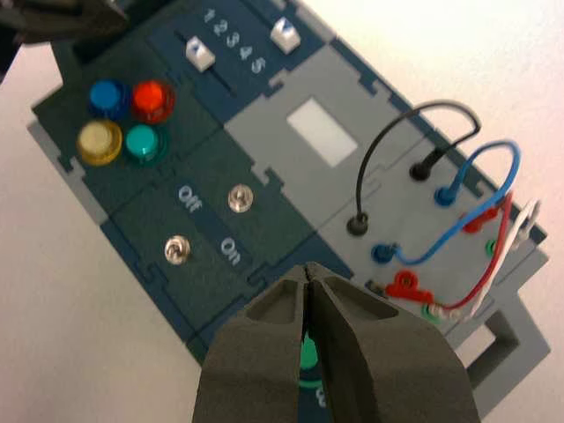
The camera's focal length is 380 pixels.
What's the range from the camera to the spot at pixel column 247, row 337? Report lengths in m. Close to 0.080 meters.
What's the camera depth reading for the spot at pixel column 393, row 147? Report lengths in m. Approximately 0.255 meters.
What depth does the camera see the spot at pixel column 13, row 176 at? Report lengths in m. That's 0.323 meters.
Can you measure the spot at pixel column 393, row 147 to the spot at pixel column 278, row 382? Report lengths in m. 0.214 meters
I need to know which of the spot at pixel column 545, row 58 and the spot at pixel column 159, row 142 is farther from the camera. The spot at pixel column 545, row 58 is the more distant one.
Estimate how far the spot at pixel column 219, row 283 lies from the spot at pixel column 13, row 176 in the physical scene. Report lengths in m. It comes to 0.224 meters.
